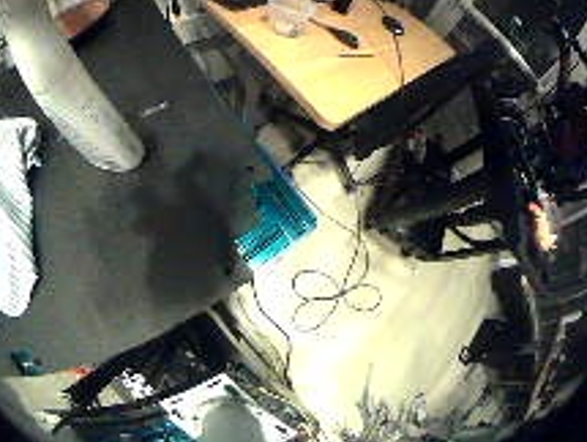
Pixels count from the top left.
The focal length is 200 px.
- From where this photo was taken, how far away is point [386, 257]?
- 123.0 cm
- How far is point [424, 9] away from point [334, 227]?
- 256.3 cm
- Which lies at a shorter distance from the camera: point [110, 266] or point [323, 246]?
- point [110, 266]
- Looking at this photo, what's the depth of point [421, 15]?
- 125.2 cm
